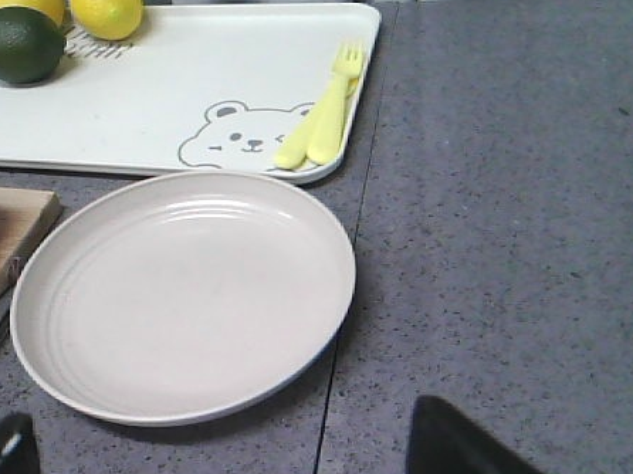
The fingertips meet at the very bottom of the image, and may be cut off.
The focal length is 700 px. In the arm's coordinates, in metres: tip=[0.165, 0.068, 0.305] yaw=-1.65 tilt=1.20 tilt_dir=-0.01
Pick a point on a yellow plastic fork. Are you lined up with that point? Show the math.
Yellow plastic fork: at (324, 119)
Where the gripper would land if lowered straight down: below the picture
Gap right in the picture ~ 0.042 m
Gap up in the picture ~ 0.391 m
Picture right, in the arm's axes = (cos(yaw), sin(yaw)) = (cos(-1.65), sin(-1.65)) = (-0.079, -0.997)
Picture up, in the arm's axes = (-sin(yaw), cos(yaw)) = (0.997, -0.079)
Move = gap right * picture right + gap up * picture up = 0.042 * (-0.079, -0.997) + 0.391 * (0.997, -0.079) = (0.387, -0.073) m
Target = tip + move = (0.165, 0.068) + (0.387, -0.073) = (0.552, -0.005) m
Distance to move = sqrt(0.387**2 + (-0.073)**2) = 0.394 m
Lined up (within 0.02 m)? 0.394 >= 0.02, so no
